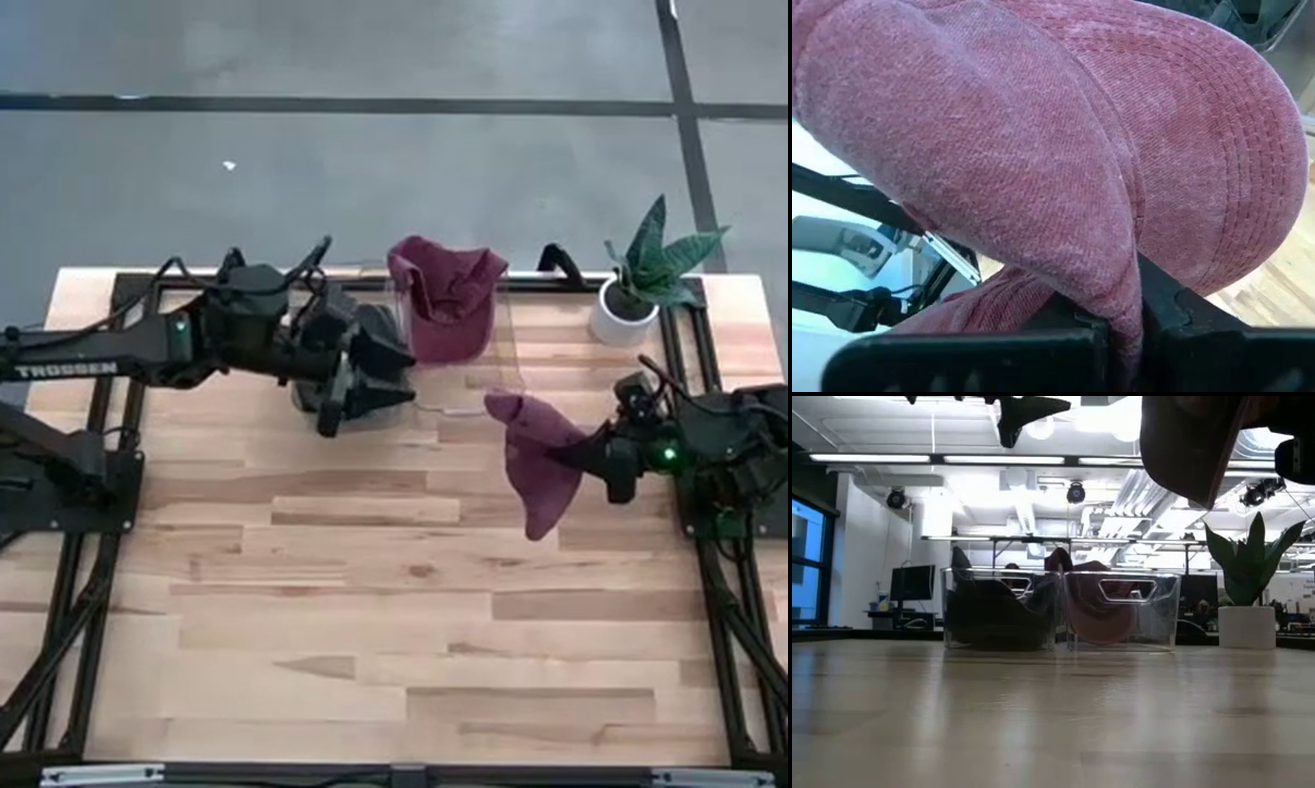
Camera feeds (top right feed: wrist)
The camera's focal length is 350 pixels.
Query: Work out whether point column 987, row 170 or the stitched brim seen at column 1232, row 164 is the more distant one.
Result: The stitched brim seen at column 1232, row 164.
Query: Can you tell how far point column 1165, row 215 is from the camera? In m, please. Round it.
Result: 0.11 metres.
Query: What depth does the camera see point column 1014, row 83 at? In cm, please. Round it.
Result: 8 centimetres.
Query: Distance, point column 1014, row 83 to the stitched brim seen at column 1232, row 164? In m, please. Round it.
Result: 0.08 metres.
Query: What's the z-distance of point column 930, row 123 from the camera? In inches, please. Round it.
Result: 3 inches.
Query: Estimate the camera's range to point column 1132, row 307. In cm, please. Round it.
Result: 7 centimetres.
